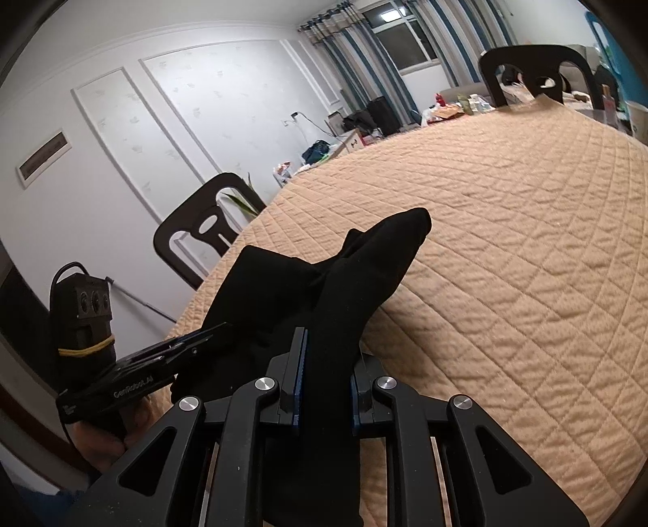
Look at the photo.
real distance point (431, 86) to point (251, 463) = 450cm
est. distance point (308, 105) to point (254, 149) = 136cm
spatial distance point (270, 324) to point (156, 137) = 181cm
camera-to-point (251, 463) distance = 5cm
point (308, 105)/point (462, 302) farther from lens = point (308, 105)
